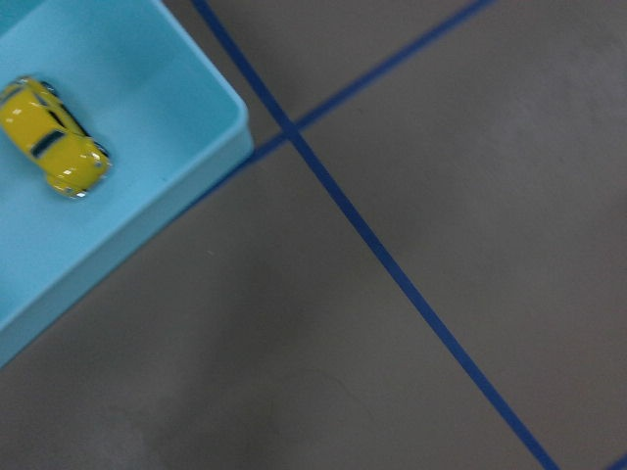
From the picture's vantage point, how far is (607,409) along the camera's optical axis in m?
0.380

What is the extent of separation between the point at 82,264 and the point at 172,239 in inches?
3.09

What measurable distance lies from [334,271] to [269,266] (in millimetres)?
56

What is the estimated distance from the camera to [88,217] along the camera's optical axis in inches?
15.23

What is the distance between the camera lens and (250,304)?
388mm

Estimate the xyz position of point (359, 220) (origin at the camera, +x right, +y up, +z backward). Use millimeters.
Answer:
(39, 11, -386)

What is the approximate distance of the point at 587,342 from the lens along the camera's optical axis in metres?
0.381

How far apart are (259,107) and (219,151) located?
7.4 cm

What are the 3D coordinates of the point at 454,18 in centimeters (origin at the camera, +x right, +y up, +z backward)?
(12.0, 18.4, -38.5)

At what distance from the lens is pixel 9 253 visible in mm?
387

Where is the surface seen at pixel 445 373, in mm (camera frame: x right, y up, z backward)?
(112, -119, -384)

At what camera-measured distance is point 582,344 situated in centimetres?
38.1

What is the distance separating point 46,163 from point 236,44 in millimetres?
185

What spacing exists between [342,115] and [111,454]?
356 millimetres

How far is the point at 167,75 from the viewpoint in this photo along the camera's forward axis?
0.386 meters

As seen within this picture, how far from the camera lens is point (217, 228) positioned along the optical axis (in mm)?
389

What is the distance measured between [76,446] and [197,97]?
32.0 cm

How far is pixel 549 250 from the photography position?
1.253ft
